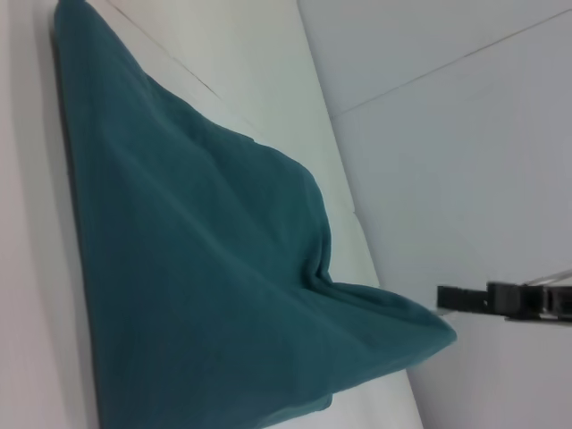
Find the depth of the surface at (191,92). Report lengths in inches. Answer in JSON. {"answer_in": 17.7}
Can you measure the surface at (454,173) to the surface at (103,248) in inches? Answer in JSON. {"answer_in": 26.9}
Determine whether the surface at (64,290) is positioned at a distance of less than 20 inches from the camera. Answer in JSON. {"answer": true}
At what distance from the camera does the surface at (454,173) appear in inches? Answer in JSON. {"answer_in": 33.2}
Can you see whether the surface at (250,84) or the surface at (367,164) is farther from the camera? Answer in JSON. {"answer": "surface at (367,164)"}
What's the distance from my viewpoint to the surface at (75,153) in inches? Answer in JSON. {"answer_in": 11.1}
